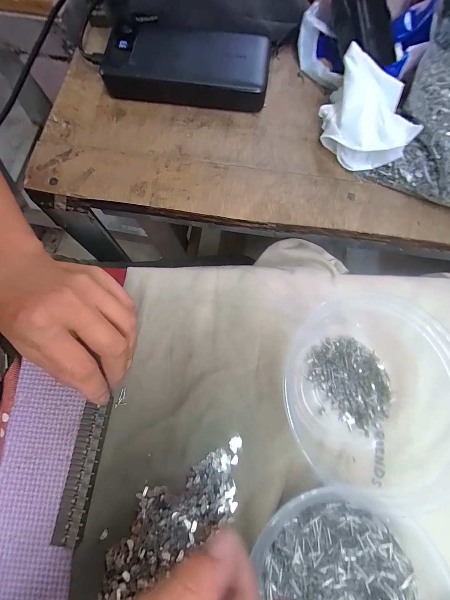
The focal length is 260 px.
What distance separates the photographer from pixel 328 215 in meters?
0.232

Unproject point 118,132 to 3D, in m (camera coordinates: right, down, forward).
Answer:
(-0.103, -0.162, 0.254)

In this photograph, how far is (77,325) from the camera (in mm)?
167

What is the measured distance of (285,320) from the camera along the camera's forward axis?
0.236 meters

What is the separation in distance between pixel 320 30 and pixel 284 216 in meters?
0.192

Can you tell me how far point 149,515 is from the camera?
0.192 metres

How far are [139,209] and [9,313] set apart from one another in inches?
5.20

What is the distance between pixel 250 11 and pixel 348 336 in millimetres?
328

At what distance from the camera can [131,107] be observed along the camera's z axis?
259mm

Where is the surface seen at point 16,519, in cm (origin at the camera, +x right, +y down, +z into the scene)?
(-15.4, 16.2, 19.3)

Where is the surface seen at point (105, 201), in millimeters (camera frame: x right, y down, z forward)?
(-107, -88, 234)

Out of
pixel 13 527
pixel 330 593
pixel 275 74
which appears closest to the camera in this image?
pixel 330 593

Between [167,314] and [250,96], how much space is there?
0.712 feet

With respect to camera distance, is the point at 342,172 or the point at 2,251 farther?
the point at 342,172

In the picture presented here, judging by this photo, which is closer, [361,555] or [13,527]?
[361,555]

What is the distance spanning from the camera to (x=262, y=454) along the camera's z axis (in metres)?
0.206

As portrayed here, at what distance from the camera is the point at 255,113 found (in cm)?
26.0

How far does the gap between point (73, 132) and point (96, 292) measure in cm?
17.8

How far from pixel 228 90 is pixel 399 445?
346mm

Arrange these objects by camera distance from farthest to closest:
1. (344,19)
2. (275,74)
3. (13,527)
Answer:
(275,74), (344,19), (13,527)

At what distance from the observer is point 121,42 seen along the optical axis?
0.250m

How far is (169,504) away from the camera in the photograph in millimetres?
194

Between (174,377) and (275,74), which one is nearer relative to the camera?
(174,377)
